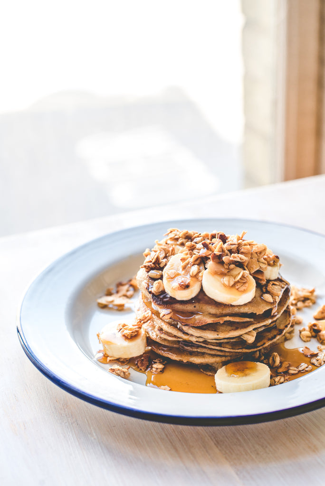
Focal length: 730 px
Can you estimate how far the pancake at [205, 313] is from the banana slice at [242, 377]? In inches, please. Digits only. 1.6
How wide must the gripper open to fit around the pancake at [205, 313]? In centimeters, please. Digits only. 8.4
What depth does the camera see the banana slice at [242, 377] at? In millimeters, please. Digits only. 391
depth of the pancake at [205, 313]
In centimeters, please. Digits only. 40.4
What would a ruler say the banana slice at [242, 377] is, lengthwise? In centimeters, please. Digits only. 3.0
